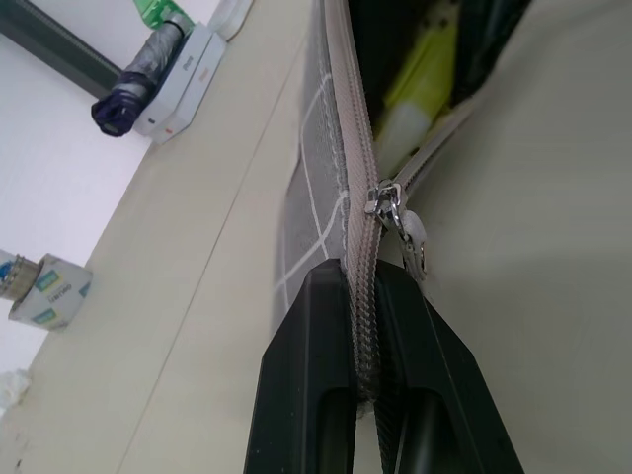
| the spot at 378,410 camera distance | 0.070 m |
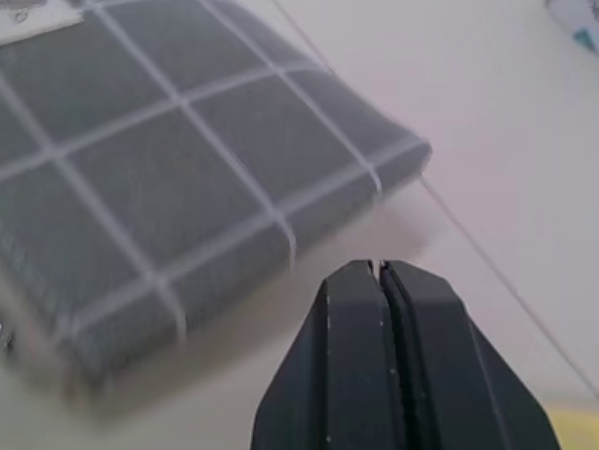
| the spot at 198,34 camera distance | 0.194 m |
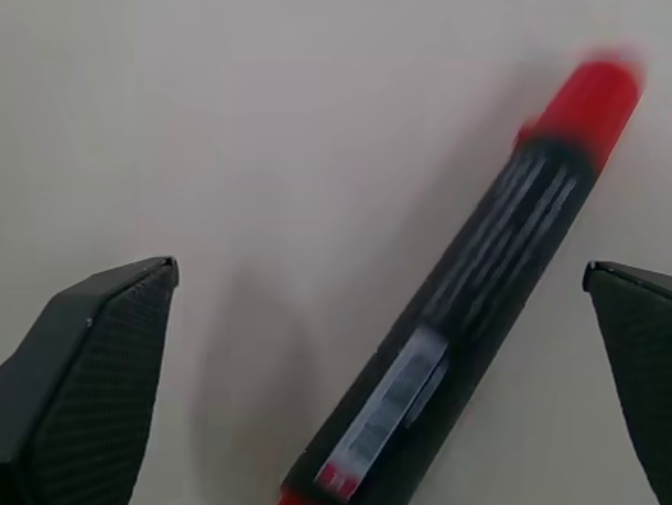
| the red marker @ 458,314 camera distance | 0.110 m |
